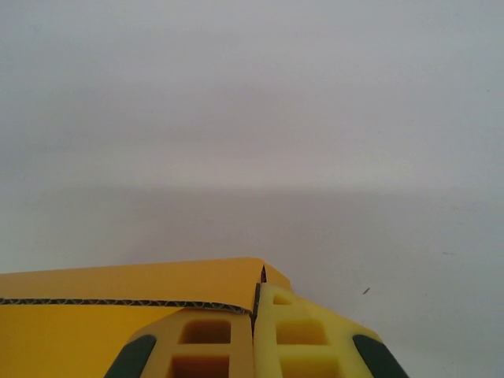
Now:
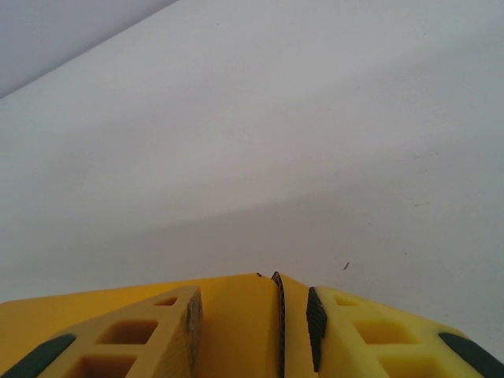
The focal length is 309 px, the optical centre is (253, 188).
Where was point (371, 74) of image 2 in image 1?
[429, 114]
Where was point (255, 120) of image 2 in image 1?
[302, 118]
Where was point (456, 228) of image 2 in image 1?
[479, 289]
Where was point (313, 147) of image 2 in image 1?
[358, 168]
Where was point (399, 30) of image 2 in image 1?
[466, 80]
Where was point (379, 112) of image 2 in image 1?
[430, 155]
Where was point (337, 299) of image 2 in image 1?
on the gripper
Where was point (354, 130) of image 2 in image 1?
[402, 164]
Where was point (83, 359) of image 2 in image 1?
on the gripper
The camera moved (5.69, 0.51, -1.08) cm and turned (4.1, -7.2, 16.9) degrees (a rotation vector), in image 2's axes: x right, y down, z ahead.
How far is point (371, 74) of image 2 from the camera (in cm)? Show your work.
Same point in image 1: (429, 114)
Lens distortion: small
Without the rotation = (429, 114) rotated by (-4.1, 7.2, -16.9) degrees = (451, 76)
Parallax in x = 451 − 371 = 80 px
Pixels from centre = 451 − 253 = 198 px
Depth = (focal length × move right − pixels from centre × move ahead) / parallax = (309 × 5.69 − 198 × (-1.08)) / 80 = (1758.21 − (-213.84)) / 80 = 1972.05 / 80 = 24.7 cm
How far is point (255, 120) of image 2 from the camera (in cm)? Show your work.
Same point in image 1: (302, 118)
Lens distortion: small
Without the rotation = (302, 118) rotated by (-4.1, 7.2, -16.9) degrees = (321, 122)
Parallax in x = 321 − 255 = 66 px
Pixels from centre = 321 − 253 = 68 px
Depth = (focal length × move right − pixels from centre × move ahead) / parallax = (309 × 5.69 − 68 × (-1.08)) / 66 = (1758.21 − (-73.44)) / 66 = 1831.65 / 66 = 27.8 cm
